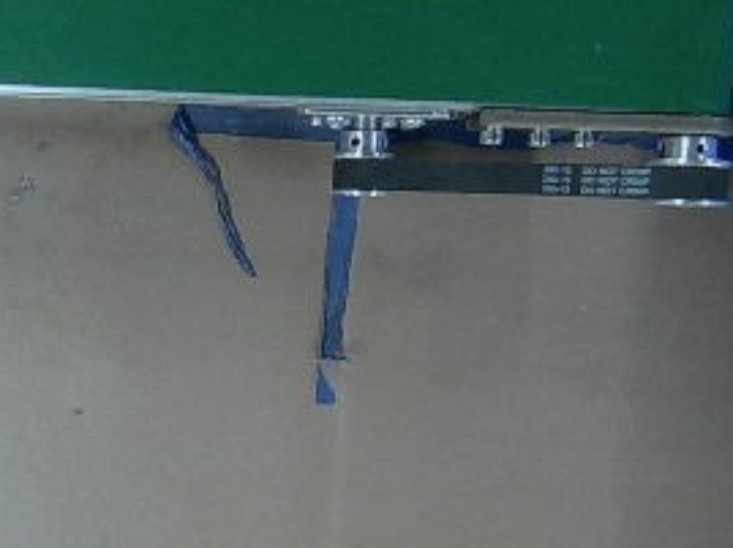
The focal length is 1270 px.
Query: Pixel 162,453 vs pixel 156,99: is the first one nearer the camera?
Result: no
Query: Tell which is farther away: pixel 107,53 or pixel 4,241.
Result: It would be pixel 4,241.
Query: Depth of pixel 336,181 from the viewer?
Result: Roughly 42.8 cm.
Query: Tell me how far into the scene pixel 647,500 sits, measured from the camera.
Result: Roughly 48.6 cm from the viewpoint.
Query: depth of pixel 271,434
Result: It's 47.1 cm away.
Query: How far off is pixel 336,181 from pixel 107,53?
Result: Around 8.7 cm.
